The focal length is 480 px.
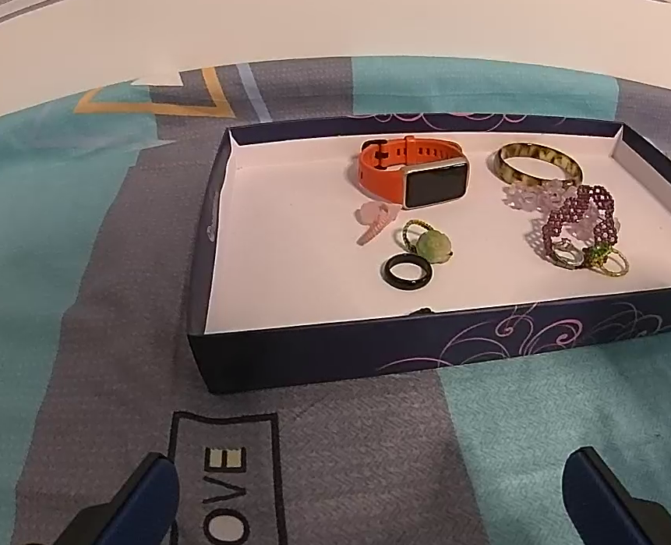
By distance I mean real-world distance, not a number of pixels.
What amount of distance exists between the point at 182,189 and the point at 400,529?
0.239m

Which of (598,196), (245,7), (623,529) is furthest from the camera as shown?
(245,7)

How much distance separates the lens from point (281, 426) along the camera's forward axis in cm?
16.4

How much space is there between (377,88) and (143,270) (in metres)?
0.246

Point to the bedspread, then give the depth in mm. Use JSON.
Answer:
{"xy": [365, 519], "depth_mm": 136}

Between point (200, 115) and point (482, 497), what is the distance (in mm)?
357

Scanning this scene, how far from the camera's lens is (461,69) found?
37.4cm

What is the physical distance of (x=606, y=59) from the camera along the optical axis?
0.377m

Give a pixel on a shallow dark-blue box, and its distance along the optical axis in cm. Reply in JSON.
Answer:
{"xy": [443, 348], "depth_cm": 17.2}

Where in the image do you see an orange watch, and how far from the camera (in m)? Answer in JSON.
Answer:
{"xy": [420, 176], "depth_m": 0.253}

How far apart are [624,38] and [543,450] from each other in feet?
1.359

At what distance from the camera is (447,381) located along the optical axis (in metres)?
0.176

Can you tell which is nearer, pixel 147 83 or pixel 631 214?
pixel 631 214

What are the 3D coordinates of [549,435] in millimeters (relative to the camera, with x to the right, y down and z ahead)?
(78, 58, 155)

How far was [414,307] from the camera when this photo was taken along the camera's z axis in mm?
206

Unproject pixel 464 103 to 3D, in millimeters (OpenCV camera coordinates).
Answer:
(108, -147, 384)

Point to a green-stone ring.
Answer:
(429, 242)

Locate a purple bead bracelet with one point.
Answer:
(580,215)

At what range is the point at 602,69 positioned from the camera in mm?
383

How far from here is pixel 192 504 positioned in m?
0.139

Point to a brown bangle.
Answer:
(537, 164)

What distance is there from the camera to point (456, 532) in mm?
130

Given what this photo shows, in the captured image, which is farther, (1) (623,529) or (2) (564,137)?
(2) (564,137)
